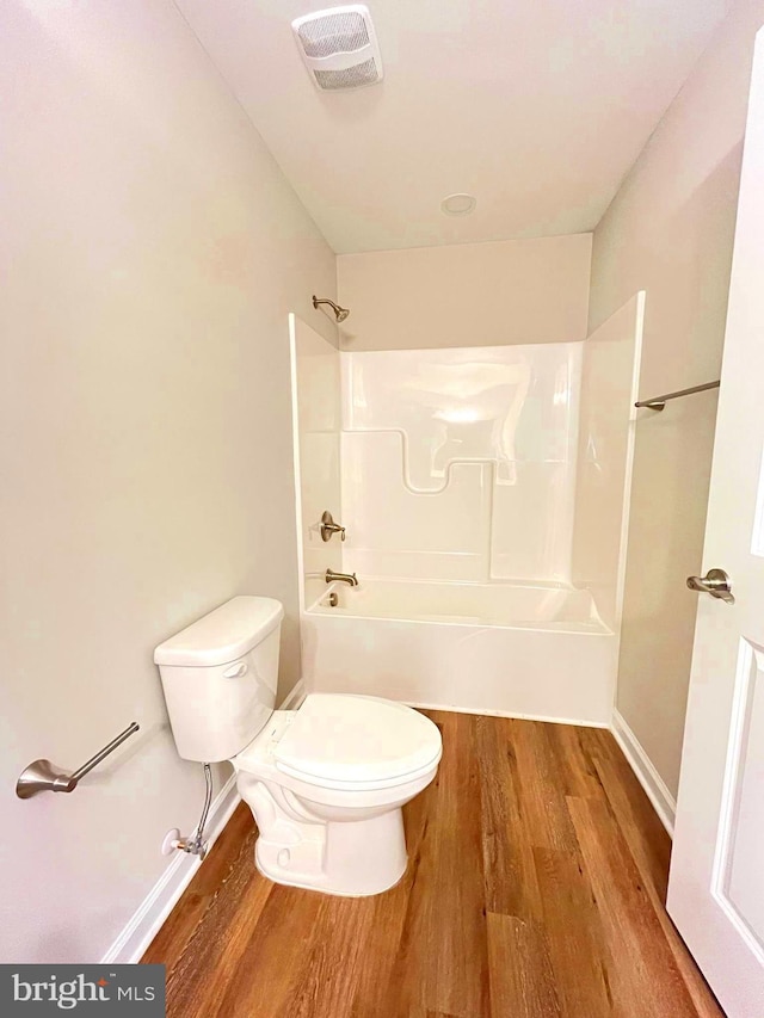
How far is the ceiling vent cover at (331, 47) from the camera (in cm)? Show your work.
Edges: (328, 8), (349, 89)
Real size: about 23.6 cm
Apparent size = sqrt((349 - 328)^2 + (89 - 8)^2) = 84 px
Focal length: about 420 px
Depth = focal length * real size / apparent size = 420 * 23.6 / 84 = 118.0 cm
